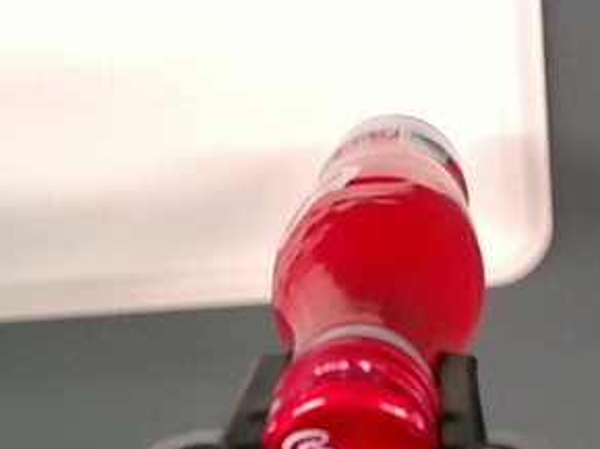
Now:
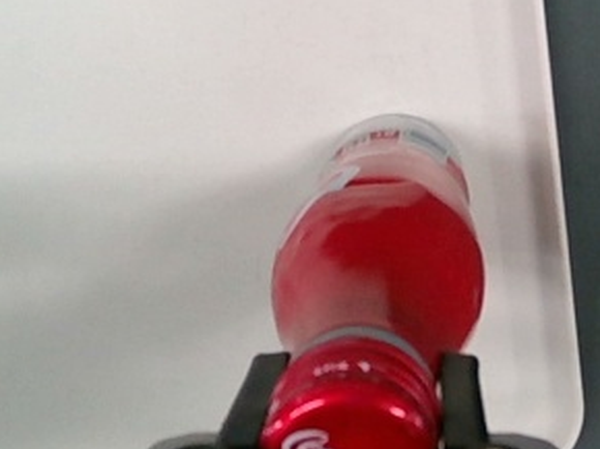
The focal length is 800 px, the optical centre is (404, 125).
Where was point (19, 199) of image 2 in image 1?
[147, 48]
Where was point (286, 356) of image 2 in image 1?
on the gripper
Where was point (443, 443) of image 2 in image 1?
on the gripper
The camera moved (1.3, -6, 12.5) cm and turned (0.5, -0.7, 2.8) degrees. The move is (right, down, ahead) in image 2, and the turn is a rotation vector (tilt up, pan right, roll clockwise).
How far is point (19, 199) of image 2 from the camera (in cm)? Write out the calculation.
Same point in image 1: (147, 48)
Lens distortion: small
Without the rotation = (147, 48) rotated by (-0.5, 0.7, -2.8) degrees = (155, 68)
Shift in x = 155 - 19 = 136 px
Pixels from centre = 155 - 404 = -249 px
Depth = (focal length · move right - pixels from centre · move ahead) / shift = (800 · 1.3 - (-249) · 12.5) / 136 = (1040 - (-3112.5)) / 136 = 4152.5 / 136 = 30.5 cm
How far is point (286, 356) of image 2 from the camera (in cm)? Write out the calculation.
Same point in image 1: it moves with the camera, so can't triangulate
Depth by eye ≈ 15.0 cm
